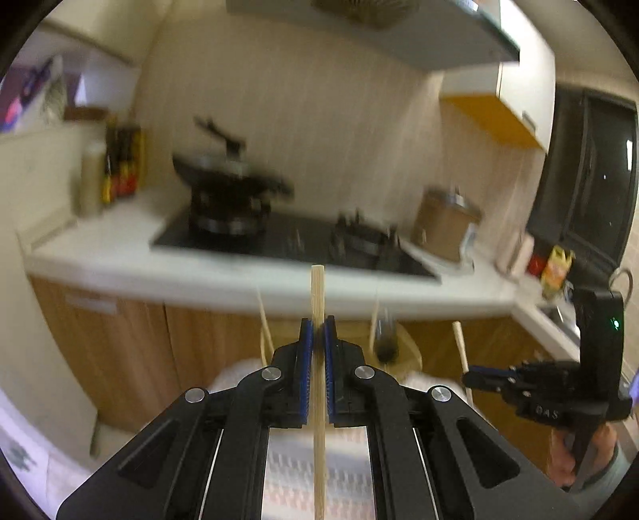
How much further from the lens than point (144, 327) is point (438, 301), in cm?
Answer: 14.1 cm.
How much further from the lens than point (120, 329) is point (419, 201), in cm?
Answer: 70.2 cm.
Order point (389, 159) and point (473, 294) by distance to the camera: which is closest?
Answer: Point (473, 294).
How distant is point (144, 327) from point (438, 301), in cm?
Answer: 64.1 cm.
quick q: point (421, 329) under 100 cm from the cam? True or false?
Answer: True.
Please determine how far apart point (421, 329) and point (419, 201) are. In cm, please.
Answer: 70.9 cm.
